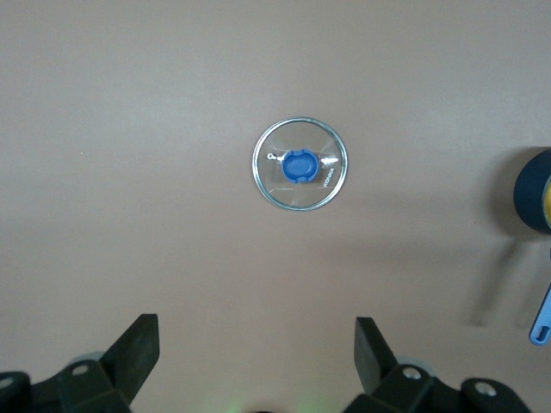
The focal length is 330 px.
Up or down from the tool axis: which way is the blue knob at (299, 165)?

Up.

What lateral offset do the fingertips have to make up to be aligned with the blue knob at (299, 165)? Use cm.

4.5 cm right.

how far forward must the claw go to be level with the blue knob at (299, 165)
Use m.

About 0.410 m.

